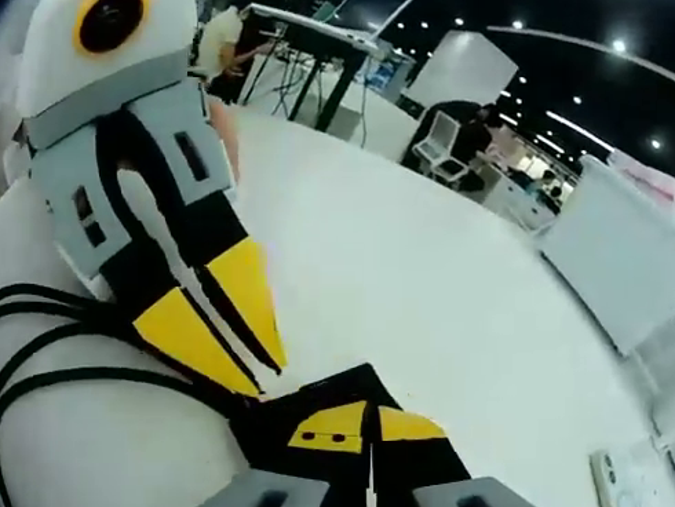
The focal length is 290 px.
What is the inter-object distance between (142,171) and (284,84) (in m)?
1.852

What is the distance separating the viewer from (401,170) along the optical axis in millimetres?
526

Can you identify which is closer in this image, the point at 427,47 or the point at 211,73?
the point at 211,73

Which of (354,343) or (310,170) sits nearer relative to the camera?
(354,343)

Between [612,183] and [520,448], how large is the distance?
0.605 m

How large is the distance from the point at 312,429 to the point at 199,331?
0.161 feet

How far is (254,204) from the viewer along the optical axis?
0.224 m

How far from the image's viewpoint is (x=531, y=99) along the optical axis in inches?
155.85

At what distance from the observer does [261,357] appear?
103 millimetres

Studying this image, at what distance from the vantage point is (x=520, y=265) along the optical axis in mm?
429

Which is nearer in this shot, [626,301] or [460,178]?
[626,301]

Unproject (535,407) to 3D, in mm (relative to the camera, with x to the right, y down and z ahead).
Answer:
(152, 122, 167)

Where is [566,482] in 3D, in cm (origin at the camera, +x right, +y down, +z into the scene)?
(15.7, 16.6, 10.8)

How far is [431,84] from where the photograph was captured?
4044 millimetres

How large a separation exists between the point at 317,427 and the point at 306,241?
14.9cm

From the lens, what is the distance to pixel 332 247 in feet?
0.737

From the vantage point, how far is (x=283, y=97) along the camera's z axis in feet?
5.359
